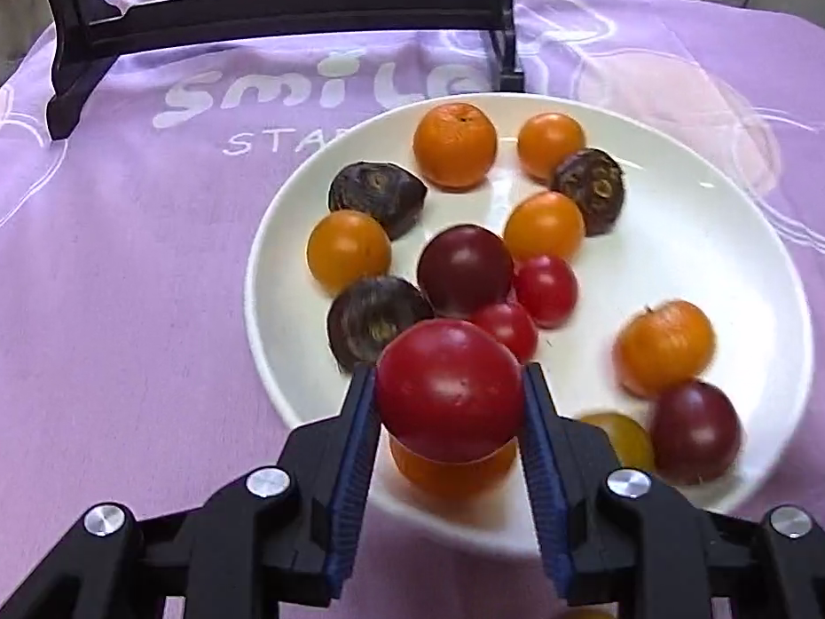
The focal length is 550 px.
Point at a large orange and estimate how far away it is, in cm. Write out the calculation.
Position in the image: (455, 140)
Edges: (435, 184), (474, 106)
Span in the image = √((474 - 435)² + (184 - 106)²) = 87 px
Actual span ≈ 4.6 cm
Distance from the camera = focal length × actual span / span in the image = 550 × 4.6 / 87 = 29.1 cm
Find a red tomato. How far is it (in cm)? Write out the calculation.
Position in the image: (544, 284)
Edges: (526, 261), (568, 317)
Span in the image = √((568 - 526)² + (317 - 261)²) = 70 px
Actual span ≈ 3.0 cm
Distance from the camera = focal length × actual span / span in the image = 550 × 3.0 / 70 = 23.6 cm
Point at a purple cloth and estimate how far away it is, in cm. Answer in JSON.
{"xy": [42, 353], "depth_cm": 21.1}
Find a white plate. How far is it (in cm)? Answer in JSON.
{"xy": [692, 236], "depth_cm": 27.7}
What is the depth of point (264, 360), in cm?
18.6
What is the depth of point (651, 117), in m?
0.352
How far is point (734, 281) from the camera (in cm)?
25.4
